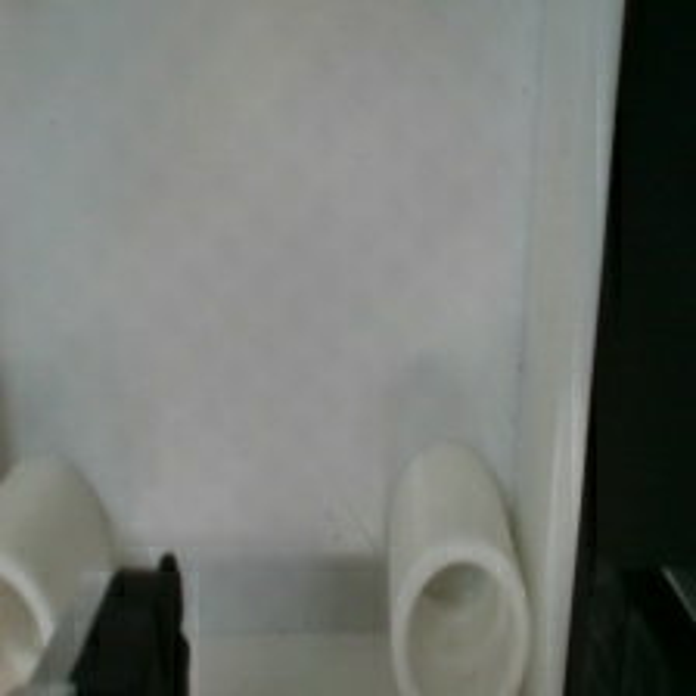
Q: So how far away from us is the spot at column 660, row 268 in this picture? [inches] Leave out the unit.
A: 5.0
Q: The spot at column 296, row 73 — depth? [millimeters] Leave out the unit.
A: 116
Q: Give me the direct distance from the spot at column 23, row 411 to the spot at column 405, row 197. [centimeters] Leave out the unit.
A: 10.8
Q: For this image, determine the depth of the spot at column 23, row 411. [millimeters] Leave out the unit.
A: 134
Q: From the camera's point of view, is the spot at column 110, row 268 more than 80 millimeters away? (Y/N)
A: Y.
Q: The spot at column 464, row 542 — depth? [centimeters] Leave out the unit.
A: 11.1
